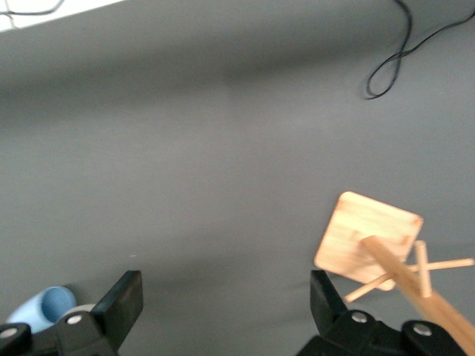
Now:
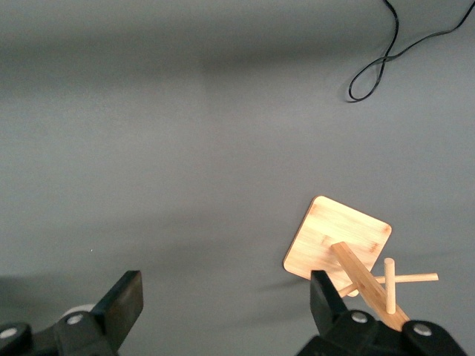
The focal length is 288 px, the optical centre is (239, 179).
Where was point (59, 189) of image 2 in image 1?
[100, 200]
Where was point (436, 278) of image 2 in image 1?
[471, 263]
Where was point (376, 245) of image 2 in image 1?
[407, 236]
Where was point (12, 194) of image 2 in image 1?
[60, 207]
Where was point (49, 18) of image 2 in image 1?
[88, 48]
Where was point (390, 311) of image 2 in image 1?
[424, 295]
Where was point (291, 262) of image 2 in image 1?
[322, 259]
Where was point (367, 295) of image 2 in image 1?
[401, 282]
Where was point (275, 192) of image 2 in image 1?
[302, 190]
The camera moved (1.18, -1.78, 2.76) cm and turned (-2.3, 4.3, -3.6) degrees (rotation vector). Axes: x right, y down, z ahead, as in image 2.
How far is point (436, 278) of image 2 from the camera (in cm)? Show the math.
Match in image 1: (471, 263)
Lens distortion: small
Corrected for the turn = (471, 263) rotated by (2.3, -4.3, 3.6) degrees = (430, 259)
Shift in y = 259 - 278 = -19 px
Pixels from centre = 259 - 179 = 80 px
Depth = (focal length * move down - pixels from centre * move ahead) / shift = (288 * (-1.78) - 80 * 2.76) / (-19) = (-512.64 - 220.8) / (-19) = -733.44 / (-19) = 38.6 cm
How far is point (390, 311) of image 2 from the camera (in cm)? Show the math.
Match in image 1: (424, 295)
Lens distortion: small
Corrected for the turn = (424, 295) rotated by (2.3, -4.3, 3.6) degrees = (386, 287)
Shift in y = 287 - 311 = -24 px
Pixels from centre = 287 - 179 = 108 px
Depth = (focal length * move down - pixels from centre * move ahead) / shift = (288 * (-1.78) - 108 * 2.76) / (-24) = (-512.64 - 298.08) / (-24) = -810.72 / (-24) = 33.8 cm
